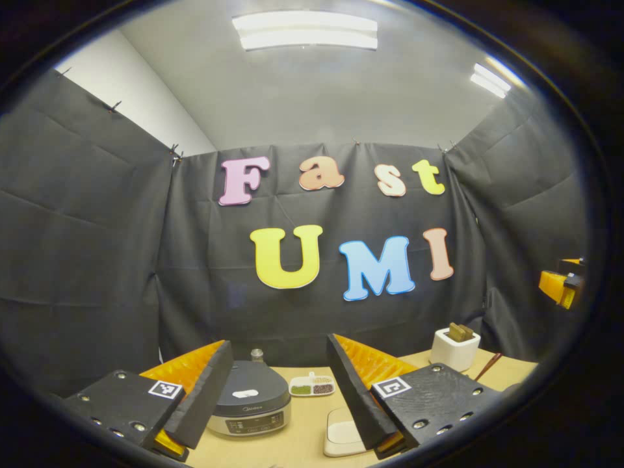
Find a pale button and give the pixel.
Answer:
[246,393]

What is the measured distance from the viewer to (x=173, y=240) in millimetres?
989

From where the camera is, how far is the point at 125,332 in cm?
56.5

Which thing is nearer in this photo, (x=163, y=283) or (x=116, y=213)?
(x=116, y=213)

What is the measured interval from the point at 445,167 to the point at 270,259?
1.46 m

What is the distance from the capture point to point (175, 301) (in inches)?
34.08

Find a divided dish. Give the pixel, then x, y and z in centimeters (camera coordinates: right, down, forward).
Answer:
[312, 387], at (3.2, 61.2, 54.8)

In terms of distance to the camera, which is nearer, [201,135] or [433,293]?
[433,293]

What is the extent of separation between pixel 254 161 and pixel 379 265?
1.02 m

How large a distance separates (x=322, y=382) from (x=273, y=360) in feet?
1.11

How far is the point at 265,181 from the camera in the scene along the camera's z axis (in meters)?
1.17

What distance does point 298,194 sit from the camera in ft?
3.73

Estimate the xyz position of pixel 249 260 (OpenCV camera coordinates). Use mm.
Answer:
(-304, 152, 981)

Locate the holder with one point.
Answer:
[454, 350]

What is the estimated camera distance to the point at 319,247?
102.6cm

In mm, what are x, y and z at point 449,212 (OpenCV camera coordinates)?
(906, -154, 1135)

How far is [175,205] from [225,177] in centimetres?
37.9

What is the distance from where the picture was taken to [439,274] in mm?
989

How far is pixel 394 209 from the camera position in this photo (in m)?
1.12

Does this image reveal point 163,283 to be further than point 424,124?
No
